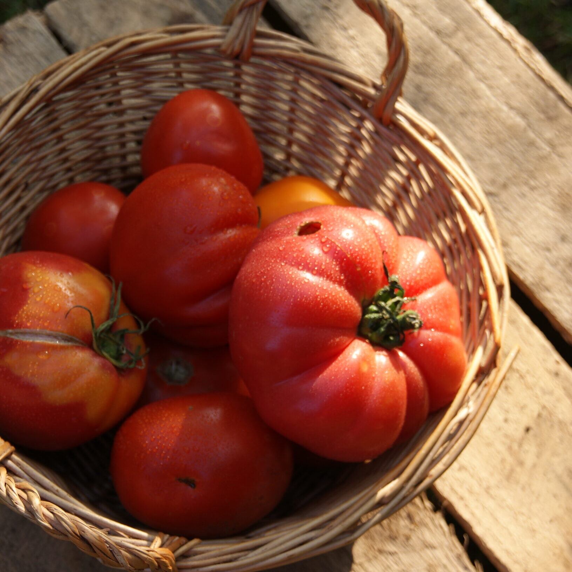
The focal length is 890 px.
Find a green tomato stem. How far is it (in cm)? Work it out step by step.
Pixel: (389, 316)
Endpoints: (383, 346), (396, 276)
Size in pixels = √((396 - 383)² + (346 - 276)²) = 71 px
Real size ≈ 3.2 cm
Depth = focal length × real size / size in pixels = 890 × 3.2 / 71 = 40.1 cm
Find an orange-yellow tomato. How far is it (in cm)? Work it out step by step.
Pixel: (294, 197)
Endpoints: (256, 202), (346, 199)
Size in pixels = √((346 - 256)² + (202 - 199)²) = 90 px
Real size ≈ 4.9 cm
Depth = focal length × real size / size in pixels = 890 × 4.9 / 90 = 48.5 cm
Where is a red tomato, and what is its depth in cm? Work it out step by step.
Pixel: (344, 331)
Endpoints: (298, 212), (389, 446)
Size in pixels = √((389 - 298)² + (446 - 212)²) = 251 px
Real size ≈ 11.1 cm
Depth = focal length × real size / size in pixels = 890 × 11.1 / 251 = 39.4 cm
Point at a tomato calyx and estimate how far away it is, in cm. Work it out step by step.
Pixel: (116, 338)
Endpoints: (111, 279), (129, 368)
Size in pixels = √((129 - 111)² + (368 - 279)²) = 91 px
Real size ≈ 4.2 cm
Depth = focal length × real size / size in pixels = 890 × 4.2 / 91 = 41.1 cm
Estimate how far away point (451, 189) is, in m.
0.46
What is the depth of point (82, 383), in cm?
40.2
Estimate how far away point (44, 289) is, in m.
0.41
